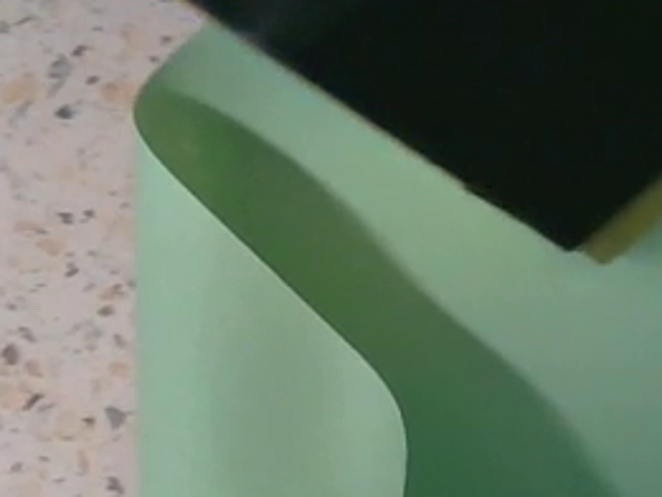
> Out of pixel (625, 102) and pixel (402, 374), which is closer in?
Pixel (625, 102).
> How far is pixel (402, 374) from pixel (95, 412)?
Approx. 3.9cm.
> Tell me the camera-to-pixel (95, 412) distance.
Approx. 12.6cm.
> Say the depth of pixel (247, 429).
Approx. 12.2cm.
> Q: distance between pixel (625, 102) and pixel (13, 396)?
Approx. 8.9cm.
